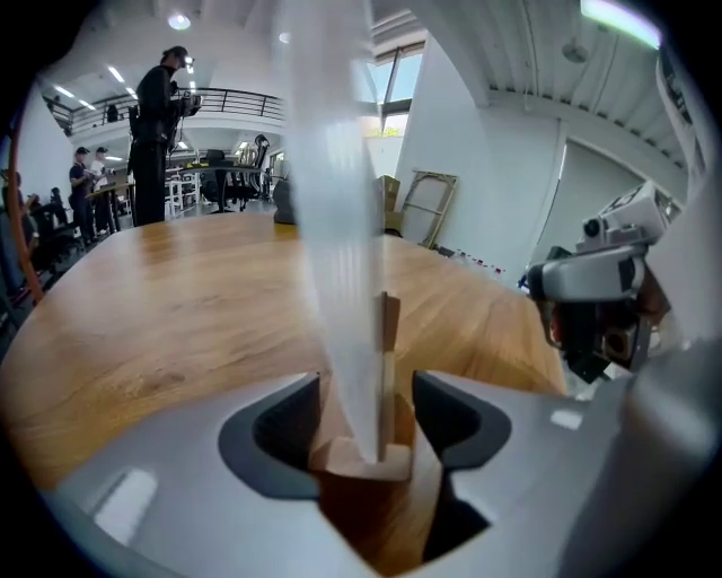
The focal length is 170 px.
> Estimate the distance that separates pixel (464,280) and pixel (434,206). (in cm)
235.3 centimetres
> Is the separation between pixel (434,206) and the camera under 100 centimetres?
no
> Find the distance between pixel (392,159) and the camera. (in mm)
2896 millimetres
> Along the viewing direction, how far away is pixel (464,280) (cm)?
35.4 centimetres
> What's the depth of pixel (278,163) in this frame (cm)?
458.1 centimetres
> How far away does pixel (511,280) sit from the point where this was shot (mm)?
1811 millimetres
